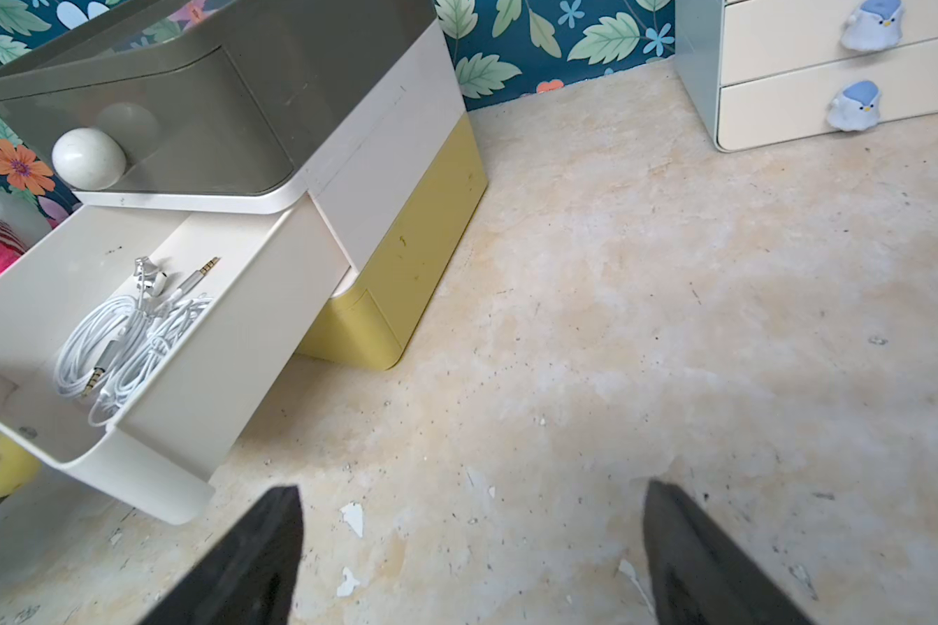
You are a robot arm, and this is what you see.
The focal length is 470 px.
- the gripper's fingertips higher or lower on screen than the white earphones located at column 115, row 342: lower
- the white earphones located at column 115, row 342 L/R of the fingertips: left
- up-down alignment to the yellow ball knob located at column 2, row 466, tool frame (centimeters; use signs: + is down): 9
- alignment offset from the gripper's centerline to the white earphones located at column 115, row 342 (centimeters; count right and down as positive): (-20, 8)
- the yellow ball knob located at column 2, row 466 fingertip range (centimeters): 24
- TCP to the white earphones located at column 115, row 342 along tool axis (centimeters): 15
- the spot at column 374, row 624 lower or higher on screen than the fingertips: lower
